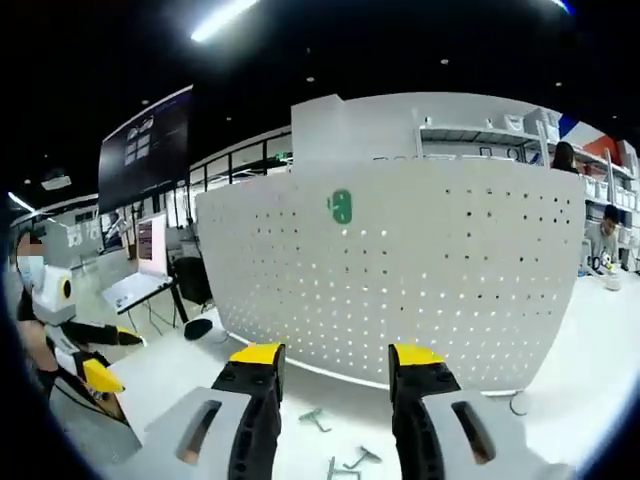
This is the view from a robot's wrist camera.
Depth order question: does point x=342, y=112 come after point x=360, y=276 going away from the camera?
yep
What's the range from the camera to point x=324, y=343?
13.3in
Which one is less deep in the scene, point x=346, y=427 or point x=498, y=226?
point x=498, y=226
